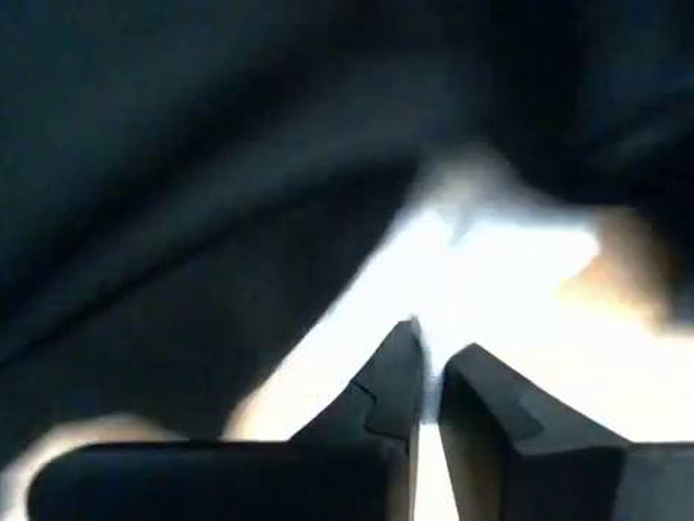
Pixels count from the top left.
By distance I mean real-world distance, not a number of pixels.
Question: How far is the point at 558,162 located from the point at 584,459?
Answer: I get 0.088 metres.

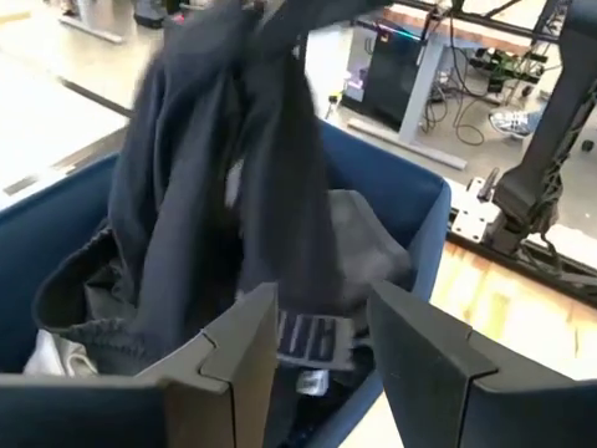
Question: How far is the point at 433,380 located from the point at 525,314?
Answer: I get 0.660 metres.

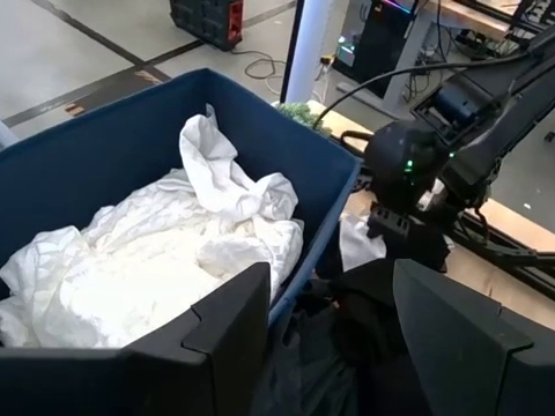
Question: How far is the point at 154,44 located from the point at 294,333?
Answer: I get 2.611 metres.

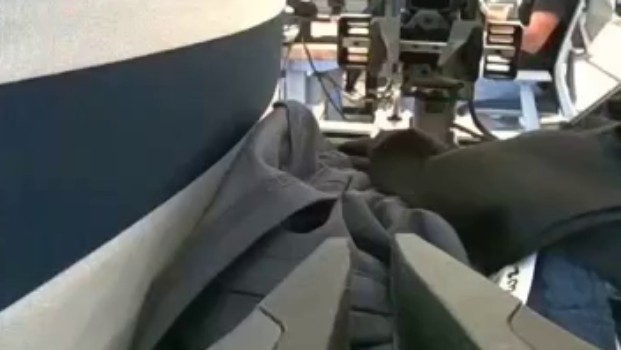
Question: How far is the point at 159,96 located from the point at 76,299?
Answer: I get 0.082 metres.

